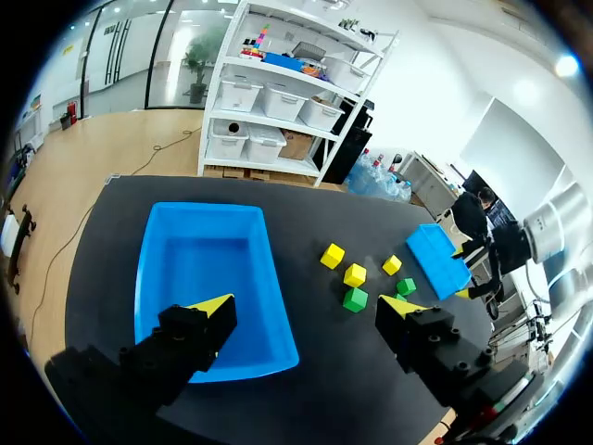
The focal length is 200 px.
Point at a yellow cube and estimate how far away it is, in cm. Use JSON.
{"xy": [355, 275], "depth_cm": 33.6}
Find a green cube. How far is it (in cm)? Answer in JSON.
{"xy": [355, 300], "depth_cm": 30.1}
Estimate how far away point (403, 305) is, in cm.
8.7
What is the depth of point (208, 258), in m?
0.274
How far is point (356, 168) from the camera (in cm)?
193.5
